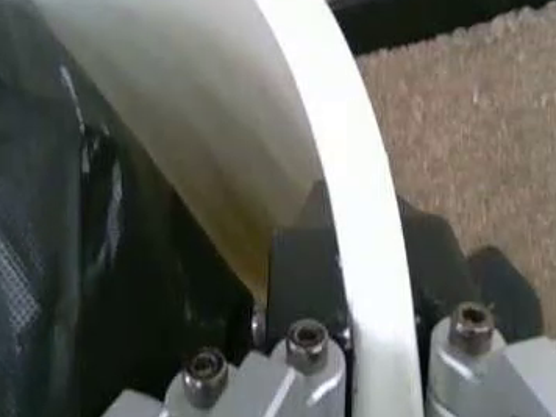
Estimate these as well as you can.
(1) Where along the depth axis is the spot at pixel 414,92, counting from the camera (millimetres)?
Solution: 408
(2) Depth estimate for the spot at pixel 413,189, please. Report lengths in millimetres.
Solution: 382
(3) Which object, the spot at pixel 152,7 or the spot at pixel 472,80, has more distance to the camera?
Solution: spot at pixel 472,80
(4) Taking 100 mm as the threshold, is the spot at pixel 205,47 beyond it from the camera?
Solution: Yes
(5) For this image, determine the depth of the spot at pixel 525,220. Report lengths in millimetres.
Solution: 346
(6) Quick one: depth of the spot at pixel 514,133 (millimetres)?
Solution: 370
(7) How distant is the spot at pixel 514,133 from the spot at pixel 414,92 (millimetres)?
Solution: 80
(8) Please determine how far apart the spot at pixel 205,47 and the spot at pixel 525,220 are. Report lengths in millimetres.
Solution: 279
